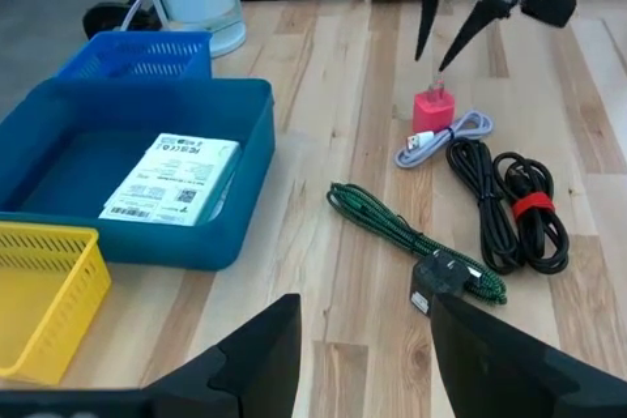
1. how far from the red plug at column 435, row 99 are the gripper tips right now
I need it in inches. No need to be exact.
Around 14 inches to the red plug at column 435, row 99.
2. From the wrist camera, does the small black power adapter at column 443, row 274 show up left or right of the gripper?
right
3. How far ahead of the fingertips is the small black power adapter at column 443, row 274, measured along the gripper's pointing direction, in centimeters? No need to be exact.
Around 17 centimeters to go.
